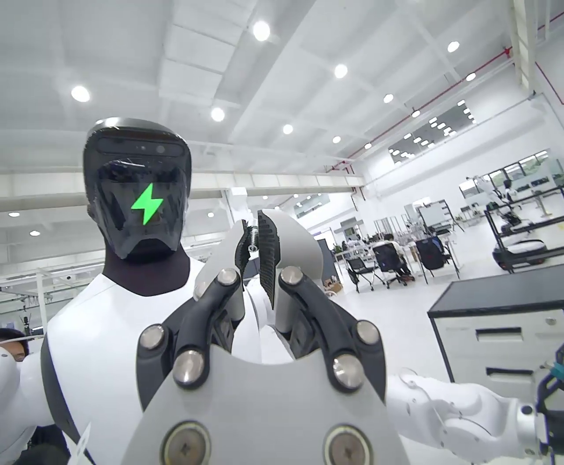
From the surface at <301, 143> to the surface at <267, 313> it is 5.98 m.
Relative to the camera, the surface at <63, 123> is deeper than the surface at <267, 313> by 2.95 m.
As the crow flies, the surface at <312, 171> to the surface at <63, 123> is 6.28 m.
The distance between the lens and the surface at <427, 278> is 3.16 m.
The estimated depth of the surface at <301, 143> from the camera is 5.80 m.
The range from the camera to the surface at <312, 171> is 7.27 m.
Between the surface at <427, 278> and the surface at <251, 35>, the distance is 4.65 m.
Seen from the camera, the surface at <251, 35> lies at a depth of 3.08 m.
